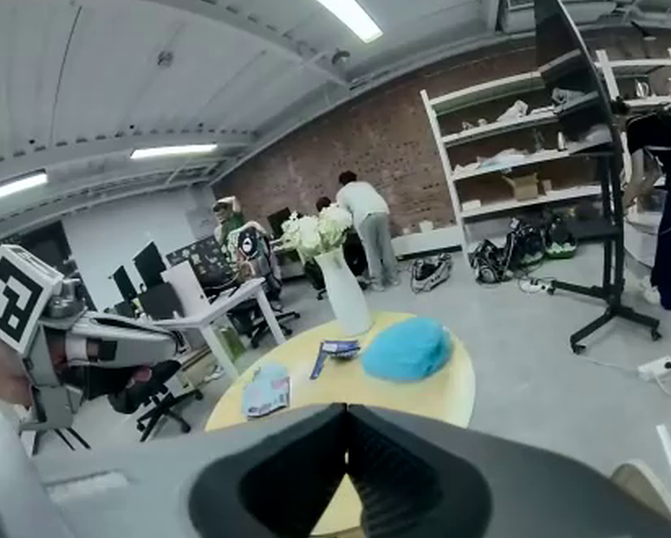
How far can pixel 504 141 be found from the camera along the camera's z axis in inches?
95.78

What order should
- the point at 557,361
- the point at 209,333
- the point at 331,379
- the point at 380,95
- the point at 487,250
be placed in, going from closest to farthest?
the point at 331,379
the point at 557,361
the point at 209,333
the point at 487,250
the point at 380,95

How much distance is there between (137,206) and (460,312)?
5.277m

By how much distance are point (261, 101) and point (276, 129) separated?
2.504 ft

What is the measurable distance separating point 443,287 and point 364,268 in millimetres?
1193

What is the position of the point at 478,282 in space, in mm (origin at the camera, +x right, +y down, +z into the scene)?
(1374, 121, 2171)

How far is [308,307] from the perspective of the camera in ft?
10.408

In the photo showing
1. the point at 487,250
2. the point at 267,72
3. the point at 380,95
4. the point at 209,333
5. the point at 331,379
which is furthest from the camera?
the point at 380,95

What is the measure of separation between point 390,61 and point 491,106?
4.713 ft

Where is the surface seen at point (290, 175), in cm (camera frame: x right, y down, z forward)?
(-77.0, -161.0, 410.3)

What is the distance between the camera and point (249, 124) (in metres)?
3.750

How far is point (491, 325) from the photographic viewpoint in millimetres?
1528

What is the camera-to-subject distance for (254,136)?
4.147 metres

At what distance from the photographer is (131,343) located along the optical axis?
7.18 inches

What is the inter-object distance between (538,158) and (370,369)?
2807 millimetres

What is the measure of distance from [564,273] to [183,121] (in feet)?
15.062

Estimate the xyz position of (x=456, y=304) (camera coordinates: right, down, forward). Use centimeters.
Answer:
(104.5, 29.4, 197.3)

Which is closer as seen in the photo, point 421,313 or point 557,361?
point 557,361

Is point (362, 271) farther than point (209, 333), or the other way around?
point (362, 271)

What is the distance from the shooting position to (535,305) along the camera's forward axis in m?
1.499

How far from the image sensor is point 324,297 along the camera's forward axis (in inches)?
129.74

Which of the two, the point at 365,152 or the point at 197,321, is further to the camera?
the point at 365,152

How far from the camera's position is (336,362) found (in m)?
0.565
